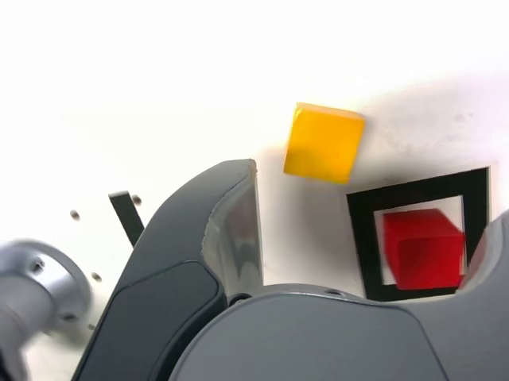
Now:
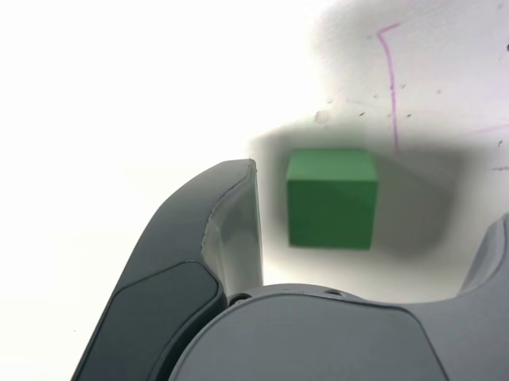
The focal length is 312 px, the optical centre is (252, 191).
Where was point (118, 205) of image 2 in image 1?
out of view
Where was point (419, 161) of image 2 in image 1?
out of view
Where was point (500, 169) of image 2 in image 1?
out of view
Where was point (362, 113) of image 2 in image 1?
out of view
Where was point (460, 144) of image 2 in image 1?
out of view
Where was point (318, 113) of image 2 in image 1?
out of view
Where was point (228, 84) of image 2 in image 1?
out of view
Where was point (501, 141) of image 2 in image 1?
out of view
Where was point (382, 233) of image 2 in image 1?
out of view
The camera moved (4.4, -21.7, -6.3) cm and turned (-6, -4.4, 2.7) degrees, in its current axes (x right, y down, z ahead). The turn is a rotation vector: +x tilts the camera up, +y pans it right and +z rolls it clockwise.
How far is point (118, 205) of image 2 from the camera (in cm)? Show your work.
Match in image 1: out of view, so can't triangulate
Depth ≈ 22.0 cm
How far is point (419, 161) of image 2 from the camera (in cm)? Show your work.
Match in image 1: out of view, so can't triangulate
Depth ≈ 16.6 cm
